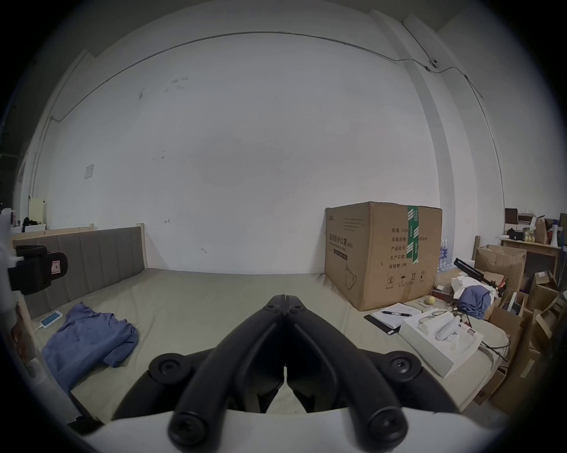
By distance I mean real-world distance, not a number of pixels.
Question: For the log: distance between the point at 199,91 and the point at 402,203?
Answer: 85.4 inches

Question: More than 30 inches between the camera and the point at 199,91?
Answer: yes

Question: How far is the point at 403,344 from the point at 283,142?
Answer: 54.7 inches

Question: Straight-line distance, the point at 294,256 to the point at 324,112?
Answer: 48.7 inches

Question: Of the point at 403,344 and the point at 294,256, which sits deeper in the scene?
Answer: the point at 294,256

Question: Out of the point at 283,142 and the point at 241,312, which one is the farther away?
Answer: the point at 283,142

